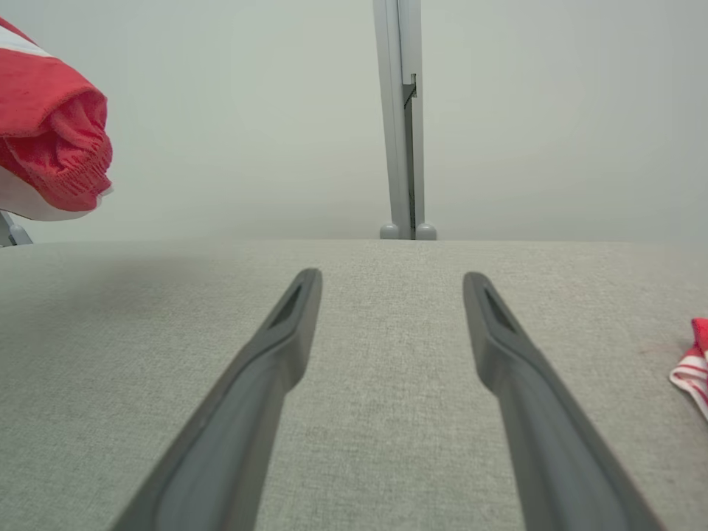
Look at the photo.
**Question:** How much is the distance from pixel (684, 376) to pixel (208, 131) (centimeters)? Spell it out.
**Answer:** seventy-four centimetres

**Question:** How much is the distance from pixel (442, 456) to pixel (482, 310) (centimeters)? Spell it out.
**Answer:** twelve centimetres

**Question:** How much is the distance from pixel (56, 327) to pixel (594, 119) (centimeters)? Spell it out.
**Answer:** seventy centimetres

